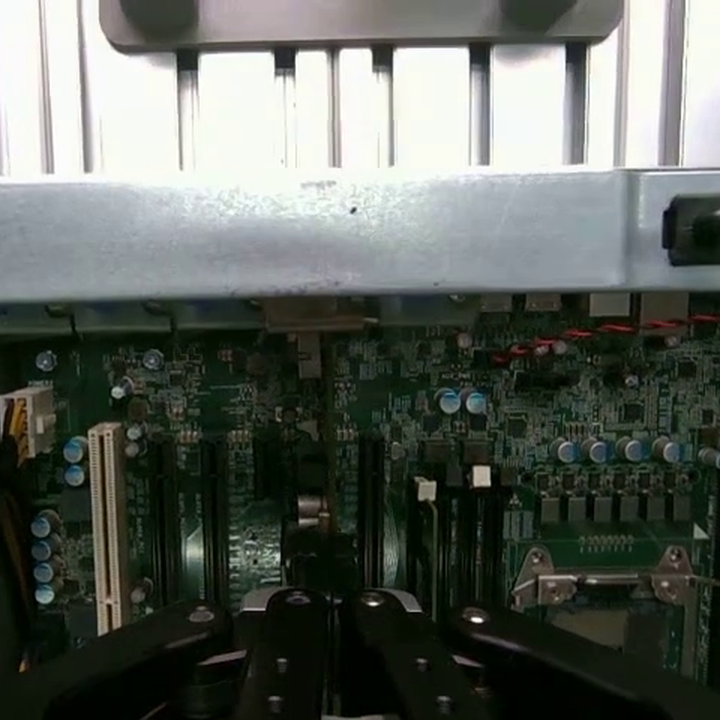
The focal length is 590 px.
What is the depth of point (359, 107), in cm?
24.1
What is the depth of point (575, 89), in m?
0.241
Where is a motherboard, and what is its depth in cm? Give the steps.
Location: (437, 464)
Edge pixels: (33, 461), (715, 491)
Size in the image = sqrt((715 - 33)**2 + (491 - 461)**2) = 683 px
Actual size ~ 27.2 cm
Distance from the camera = focal length * actual size / size in the image = 590 * 27.2 / 683 = 23.5 cm
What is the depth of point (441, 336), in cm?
22.9
